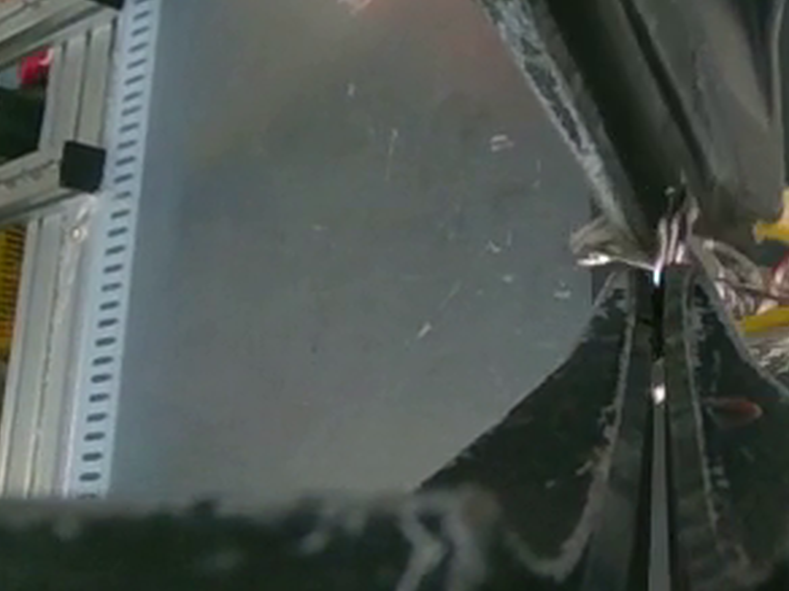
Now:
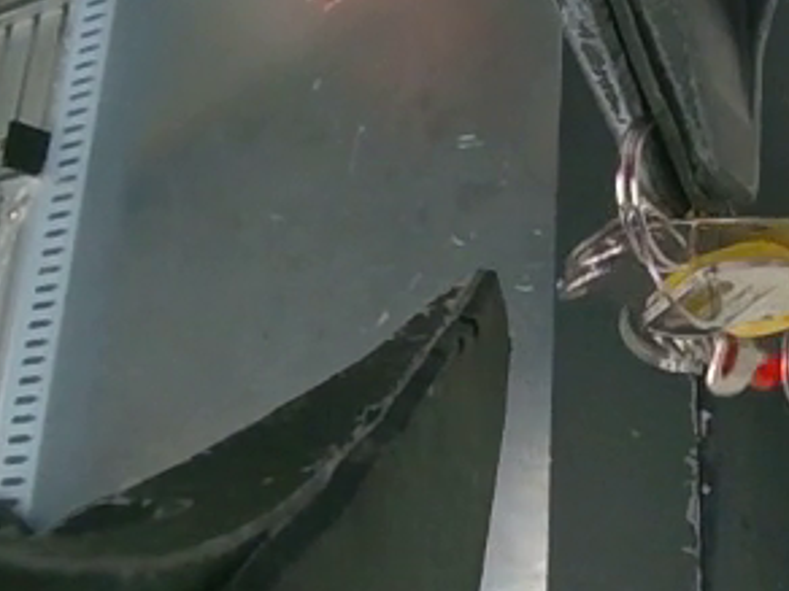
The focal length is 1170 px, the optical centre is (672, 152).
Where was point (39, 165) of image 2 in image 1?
[96, 183]
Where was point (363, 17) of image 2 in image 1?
[392, 18]
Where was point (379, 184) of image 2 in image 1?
[415, 191]
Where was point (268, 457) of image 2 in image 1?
on the gripper
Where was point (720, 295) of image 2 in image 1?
moved
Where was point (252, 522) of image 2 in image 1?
on the gripper
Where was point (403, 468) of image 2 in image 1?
on the gripper
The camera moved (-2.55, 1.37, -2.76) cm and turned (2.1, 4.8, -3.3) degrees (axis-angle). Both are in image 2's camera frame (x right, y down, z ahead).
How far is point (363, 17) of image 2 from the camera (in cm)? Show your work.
In image 1: (392, 18)
Lens distortion: small
Corrected for the turn = (392, 18) rotated by (-2.1, -4.8, 3.3) degrees = (295, 40)
Parallax in x = 295 − 363 = -68 px
Pixels from centre = 295 − 672 = -377 px
Depth = (focal length × move right − pixels from centre × move ahead) / parallax = (1170 × (-2.55) − (-377) × (-2.76)) / (-68) = (-2983.5 − 1040.52) / (-68) = -4024.02 / (-68) = 59.2 cm
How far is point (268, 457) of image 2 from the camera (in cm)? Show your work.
In image 1: it moves with the camera, so can't triangulate
Depth by eye ≈ 8.6 cm
